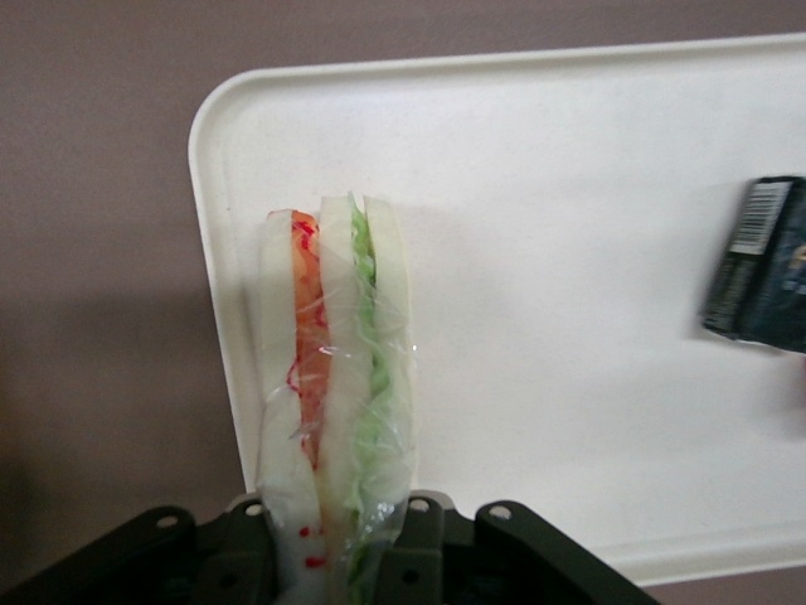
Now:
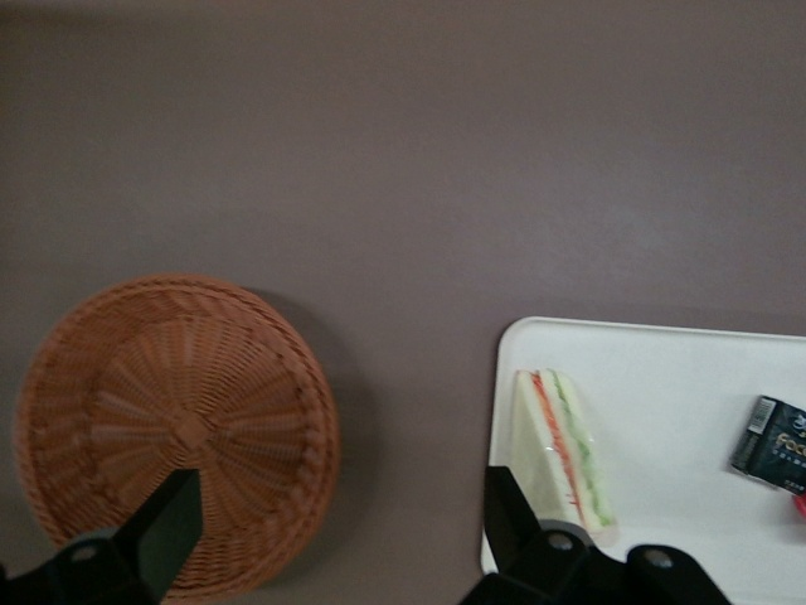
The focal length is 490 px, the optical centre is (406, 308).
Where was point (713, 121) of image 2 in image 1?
out of view
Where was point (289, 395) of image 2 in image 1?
out of view
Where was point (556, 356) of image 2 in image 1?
[328, 161]
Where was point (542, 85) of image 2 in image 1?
out of view
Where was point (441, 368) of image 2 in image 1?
[92, 231]
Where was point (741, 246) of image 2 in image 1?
out of view
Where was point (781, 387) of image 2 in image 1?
[792, 155]
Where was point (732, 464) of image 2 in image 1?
[704, 324]
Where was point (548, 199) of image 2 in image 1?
out of view
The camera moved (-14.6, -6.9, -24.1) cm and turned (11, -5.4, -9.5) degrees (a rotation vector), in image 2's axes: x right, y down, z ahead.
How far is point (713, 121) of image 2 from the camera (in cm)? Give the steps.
In image 1: out of view, so can't triangulate
Estimated depth ≈ 45.2 cm
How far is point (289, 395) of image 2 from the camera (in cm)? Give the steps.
In image 1: out of view, so can't triangulate
Estimated depth ≈ 46.2 cm
